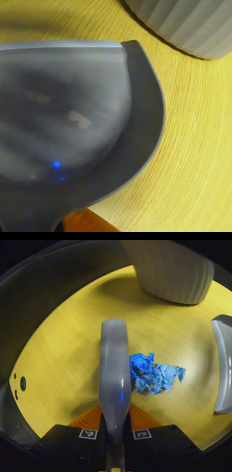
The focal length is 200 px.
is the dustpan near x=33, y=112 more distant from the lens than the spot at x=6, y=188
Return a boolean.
true

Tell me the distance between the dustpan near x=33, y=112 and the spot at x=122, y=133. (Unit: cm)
7.5 cm

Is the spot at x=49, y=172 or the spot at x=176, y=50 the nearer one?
the spot at x=49, y=172

